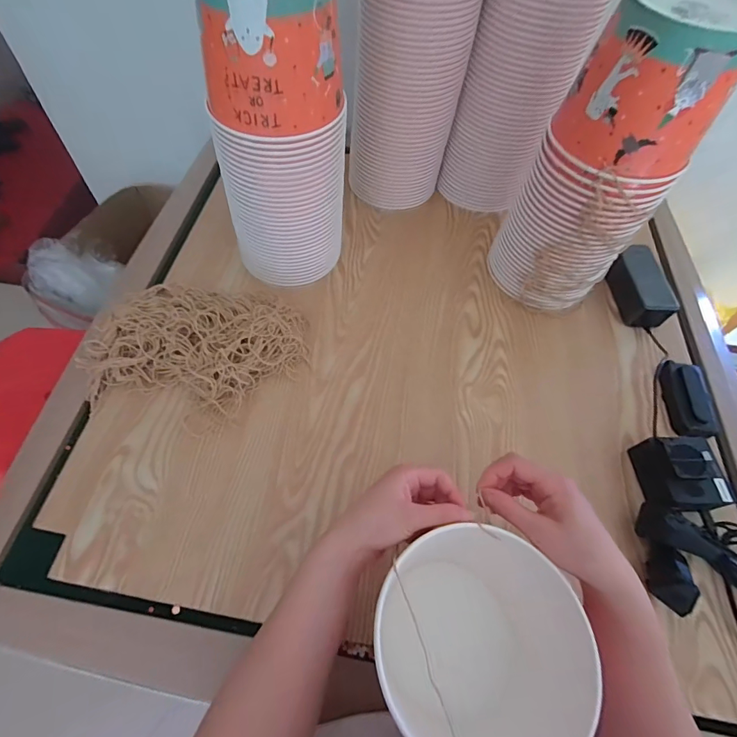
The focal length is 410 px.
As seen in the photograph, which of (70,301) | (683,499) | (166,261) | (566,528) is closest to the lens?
(566,528)

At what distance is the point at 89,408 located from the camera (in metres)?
0.511

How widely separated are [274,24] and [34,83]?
0.904 m

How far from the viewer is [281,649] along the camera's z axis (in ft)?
1.116

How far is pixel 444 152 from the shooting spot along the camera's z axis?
70.9 centimetres

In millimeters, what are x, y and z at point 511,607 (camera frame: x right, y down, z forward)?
(145, 244, 447)

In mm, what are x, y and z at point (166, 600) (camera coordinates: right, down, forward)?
(-209, 239, 428)

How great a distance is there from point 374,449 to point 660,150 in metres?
0.445

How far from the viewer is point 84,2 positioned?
33.81 inches

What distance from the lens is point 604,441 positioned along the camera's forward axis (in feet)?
1.842

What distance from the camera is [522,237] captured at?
0.593 meters

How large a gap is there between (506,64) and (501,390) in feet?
1.494

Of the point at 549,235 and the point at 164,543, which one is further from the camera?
the point at 549,235

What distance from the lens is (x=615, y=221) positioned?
19.41 inches

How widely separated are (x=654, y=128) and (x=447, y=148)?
1.160 feet

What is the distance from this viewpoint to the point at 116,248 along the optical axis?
3.277 feet

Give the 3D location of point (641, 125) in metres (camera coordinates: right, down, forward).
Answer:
(0.270, -0.241, 0.415)

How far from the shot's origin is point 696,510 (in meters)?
0.501

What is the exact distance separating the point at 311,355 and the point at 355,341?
0.066 meters

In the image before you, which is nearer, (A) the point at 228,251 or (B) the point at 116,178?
(A) the point at 228,251

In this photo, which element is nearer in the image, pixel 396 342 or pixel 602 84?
pixel 602 84

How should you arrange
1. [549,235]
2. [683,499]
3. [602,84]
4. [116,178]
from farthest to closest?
[116,178] → [549,235] → [683,499] → [602,84]

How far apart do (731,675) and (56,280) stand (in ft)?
3.895
